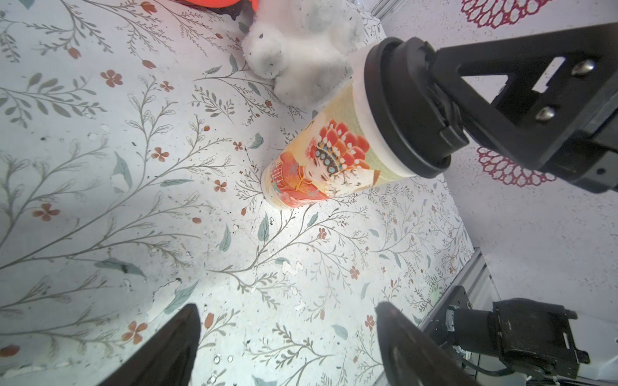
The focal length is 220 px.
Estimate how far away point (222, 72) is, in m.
0.28
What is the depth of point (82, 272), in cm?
15.7
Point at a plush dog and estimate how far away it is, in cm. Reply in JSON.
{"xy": [301, 38], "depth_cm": 24.9}
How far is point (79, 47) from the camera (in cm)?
19.6
